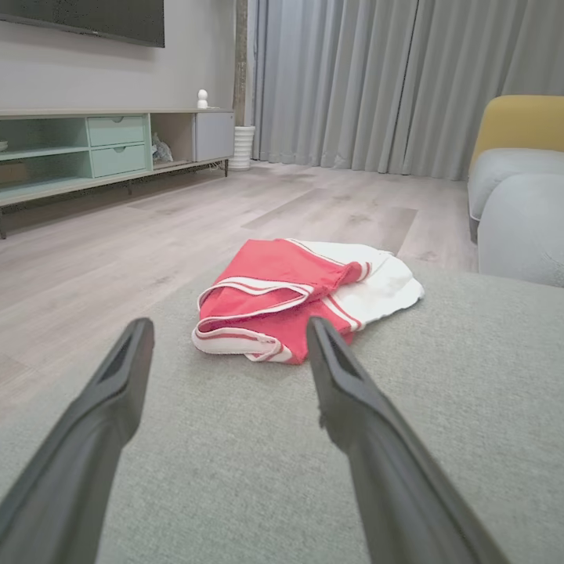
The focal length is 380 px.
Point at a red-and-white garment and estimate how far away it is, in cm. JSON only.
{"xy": [291, 279], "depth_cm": 33.2}
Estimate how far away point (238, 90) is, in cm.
319.1
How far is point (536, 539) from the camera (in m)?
0.169
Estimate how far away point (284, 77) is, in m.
3.622
